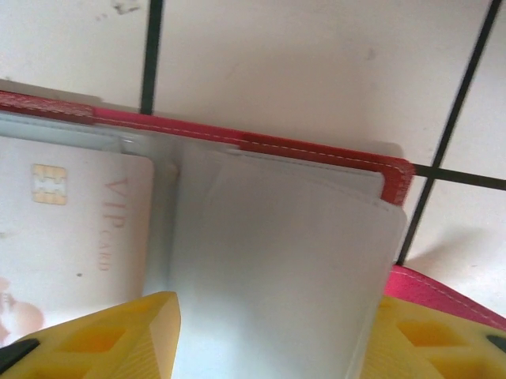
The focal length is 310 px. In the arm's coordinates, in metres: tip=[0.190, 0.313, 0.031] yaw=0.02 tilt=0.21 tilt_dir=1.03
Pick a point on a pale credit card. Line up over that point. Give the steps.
Pale credit card: at (75, 229)
Going straight down, the gripper lands at: (258, 302)
Gap right in the image ≈ -0.054 m
Gap up in the image ≈ 0.024 m
Image right, in the arm's axes = (cos(yaw), sin(yaw)) = (cos(0.02), sin(0.02)) = (1.000, 0.020)
Image up, in the arm's axes = (-sin(yaw), cos(yaw)) = (-0.020, 1.000)
Move = gap right × image right + gap up × image up = -0.054 × (1.000, 0.020) + 0.024 × (-0.020, 1.000) = (-0.054, 0.023) m
Target = tip + move = (0.190, 0.313) + (-0.054, 0.023) = (0.136, 0.336) m
Length of the move = √((-0.054)² + 0.023²) = 0.059 m
Lined up to begin with (within 0.02 m)? 0.059 ≥ 0.02, so no
